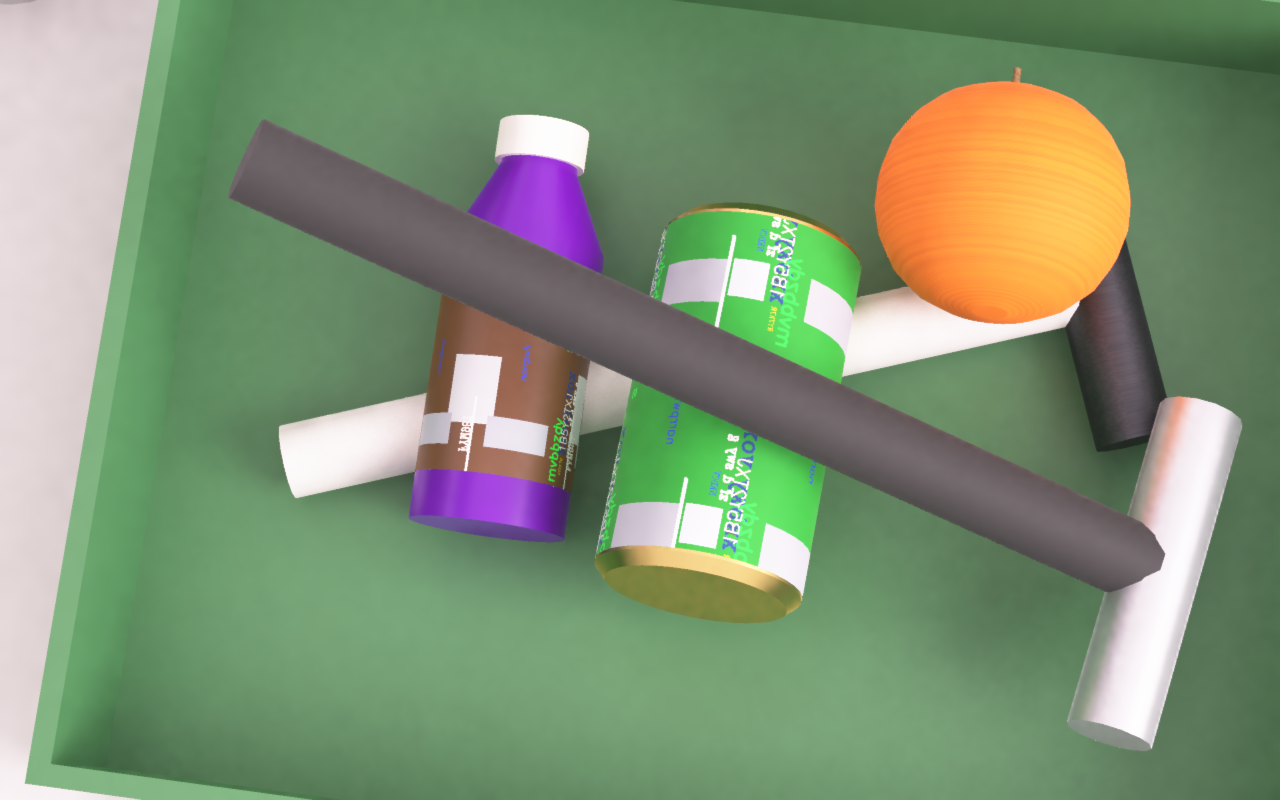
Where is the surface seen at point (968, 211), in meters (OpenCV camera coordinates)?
(0.099, -0.057, 0.757)

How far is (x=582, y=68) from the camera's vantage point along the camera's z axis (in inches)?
34.05

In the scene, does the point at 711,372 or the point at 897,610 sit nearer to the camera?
the point at 711,372

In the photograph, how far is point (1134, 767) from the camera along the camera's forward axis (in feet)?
2.70

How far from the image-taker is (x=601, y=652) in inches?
32.78

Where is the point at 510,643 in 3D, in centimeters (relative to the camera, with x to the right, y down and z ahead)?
(-4.3, 8.1, 83.4)

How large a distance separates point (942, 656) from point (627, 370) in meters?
0.17

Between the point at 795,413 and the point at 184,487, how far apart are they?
22.5 cm

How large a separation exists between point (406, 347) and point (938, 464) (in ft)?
0.65

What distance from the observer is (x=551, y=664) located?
2.731 feet

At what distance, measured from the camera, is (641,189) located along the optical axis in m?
0.86

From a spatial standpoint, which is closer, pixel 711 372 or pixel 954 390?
pixel 711 372

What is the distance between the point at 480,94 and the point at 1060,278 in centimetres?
21.9

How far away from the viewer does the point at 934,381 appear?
2.772ft

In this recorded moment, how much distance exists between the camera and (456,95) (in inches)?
34.03

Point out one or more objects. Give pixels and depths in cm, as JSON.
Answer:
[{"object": "bottle", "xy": [505, 372], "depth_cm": 79.6}]

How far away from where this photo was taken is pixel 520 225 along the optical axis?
2.640ft
